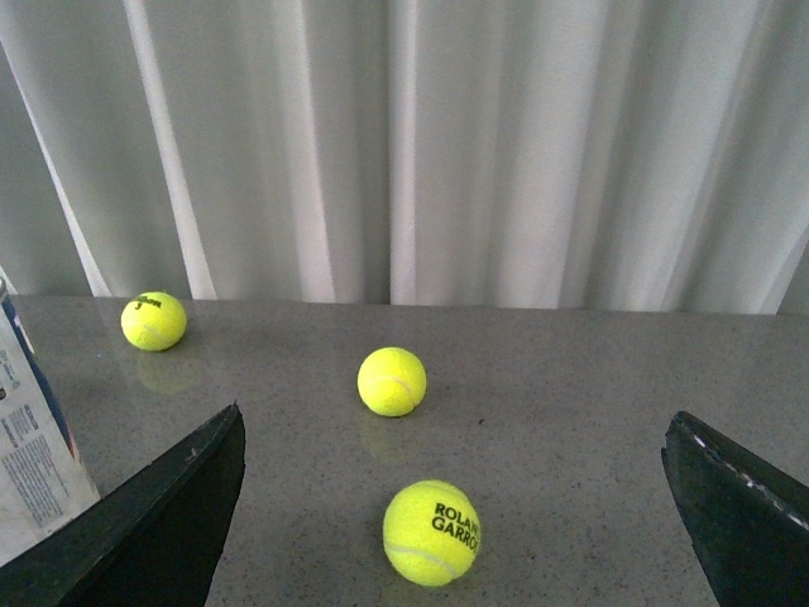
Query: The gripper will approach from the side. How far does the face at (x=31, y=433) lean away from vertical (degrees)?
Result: 0
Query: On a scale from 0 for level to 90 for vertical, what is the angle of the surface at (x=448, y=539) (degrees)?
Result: 47
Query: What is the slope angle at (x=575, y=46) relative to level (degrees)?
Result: 84
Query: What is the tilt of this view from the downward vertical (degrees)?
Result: 62
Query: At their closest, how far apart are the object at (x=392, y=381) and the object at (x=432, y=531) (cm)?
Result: 13
